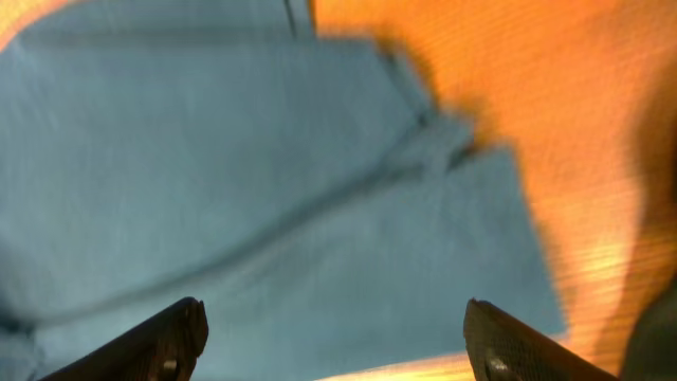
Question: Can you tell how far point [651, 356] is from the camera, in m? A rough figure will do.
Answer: 0.17 m.

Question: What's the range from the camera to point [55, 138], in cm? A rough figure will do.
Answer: 30 cm.

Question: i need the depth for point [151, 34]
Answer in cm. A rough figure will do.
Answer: 25 cm.

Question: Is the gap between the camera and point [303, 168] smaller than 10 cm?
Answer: No.

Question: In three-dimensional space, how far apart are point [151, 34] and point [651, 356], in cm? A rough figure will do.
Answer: 36 cm.

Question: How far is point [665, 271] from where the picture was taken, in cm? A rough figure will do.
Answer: 17 cm.

